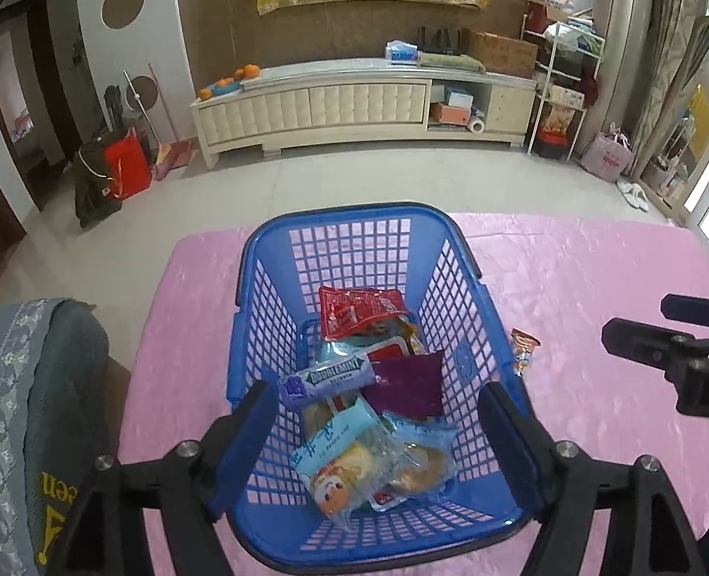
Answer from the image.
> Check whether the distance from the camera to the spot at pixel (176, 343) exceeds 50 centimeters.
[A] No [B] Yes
[A] No
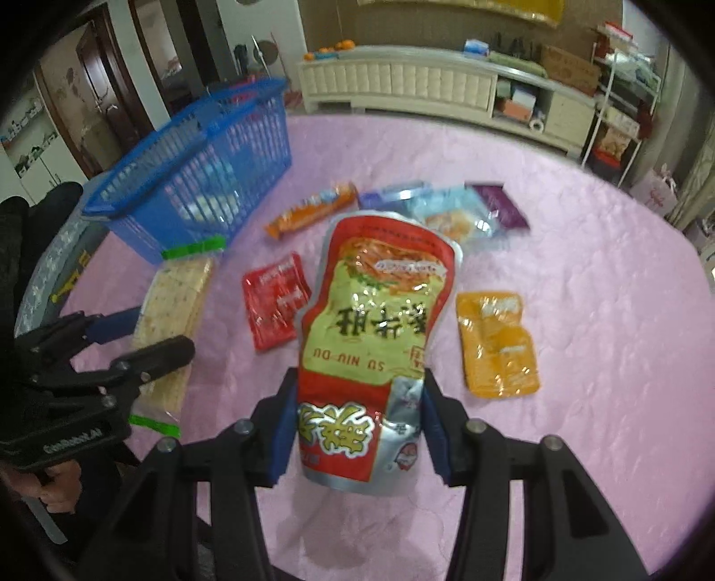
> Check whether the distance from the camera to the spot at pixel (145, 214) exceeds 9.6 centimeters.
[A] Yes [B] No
[A] Yes
